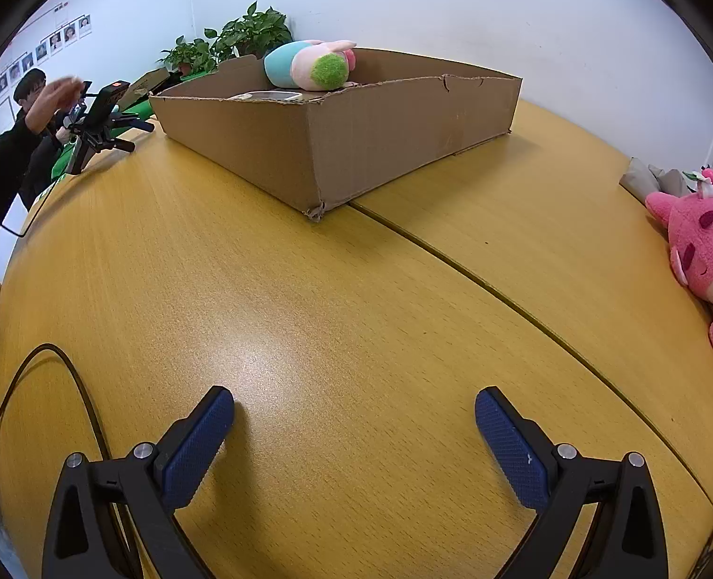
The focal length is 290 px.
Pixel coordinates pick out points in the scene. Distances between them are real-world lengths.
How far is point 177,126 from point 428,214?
33.4 centimetres

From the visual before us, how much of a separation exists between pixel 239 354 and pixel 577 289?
20.3cm

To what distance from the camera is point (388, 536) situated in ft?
0.252

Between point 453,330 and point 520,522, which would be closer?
point 520,522

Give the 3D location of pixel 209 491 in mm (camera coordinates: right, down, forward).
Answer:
(-60, 81, 85)

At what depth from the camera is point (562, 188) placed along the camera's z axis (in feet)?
0.780

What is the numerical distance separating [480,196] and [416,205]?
0.060 meters

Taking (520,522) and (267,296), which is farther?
(267,296)

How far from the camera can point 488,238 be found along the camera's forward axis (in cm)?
17.6

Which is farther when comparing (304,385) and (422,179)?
(422,179)

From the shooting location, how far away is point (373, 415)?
0.356 feet

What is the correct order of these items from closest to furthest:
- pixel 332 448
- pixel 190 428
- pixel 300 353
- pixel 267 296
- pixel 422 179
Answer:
pixel 190 428, pixel 332 448, pixel 300 353, pixel 267 296, pixel 422 179

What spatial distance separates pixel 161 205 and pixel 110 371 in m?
0.161

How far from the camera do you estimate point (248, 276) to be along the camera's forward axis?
15.6 centimetres

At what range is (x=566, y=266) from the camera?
0.533 ft

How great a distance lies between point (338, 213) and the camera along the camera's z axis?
0.627 feet

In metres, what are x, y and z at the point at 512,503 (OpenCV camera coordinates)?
(0.064, 0.086, 0.080)

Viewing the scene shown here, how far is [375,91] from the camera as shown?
14.5 cm

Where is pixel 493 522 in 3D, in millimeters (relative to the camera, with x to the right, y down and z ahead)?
(55, 91, 76)

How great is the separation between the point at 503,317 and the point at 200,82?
0.571m

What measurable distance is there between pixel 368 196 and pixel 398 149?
43 mm

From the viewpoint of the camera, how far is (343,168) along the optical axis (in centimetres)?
17.1

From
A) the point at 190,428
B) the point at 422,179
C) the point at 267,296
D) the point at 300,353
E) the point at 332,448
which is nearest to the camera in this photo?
the point at 190,428
